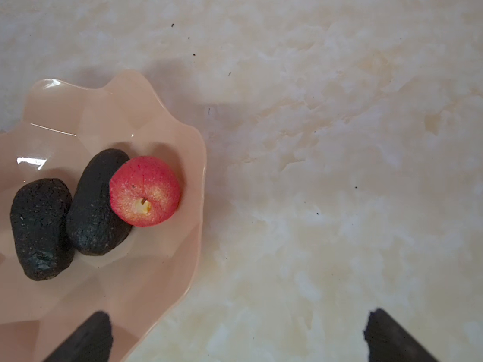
**To push the red apple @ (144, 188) off the farther of the photo's left and right edges, which side of it do I poke, right or left?**
Left.

**After the wrist spins the camera 180 degrees about its viewing axis, where does the red apple appear, right or left?**
Right.

**If the arm reached for the image centre instead of the avocado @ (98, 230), which way would it need to shift to reach the avocado, right or left?**
Left.

